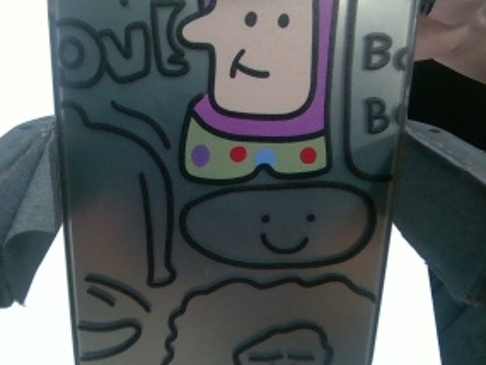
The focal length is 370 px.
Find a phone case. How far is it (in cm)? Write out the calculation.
Location: (229, 168)
Edge pixels: (62, 160), (393, 160)
Apparent size = 393 - 62 = 331 px
Real size ≈ 7.1 cm
Depth = focal length · real size / apparent size = 370 · 7.1 / 331 = 7.9 cm
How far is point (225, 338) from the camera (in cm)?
8.7
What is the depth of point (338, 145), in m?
0.079
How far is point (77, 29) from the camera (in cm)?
7.2
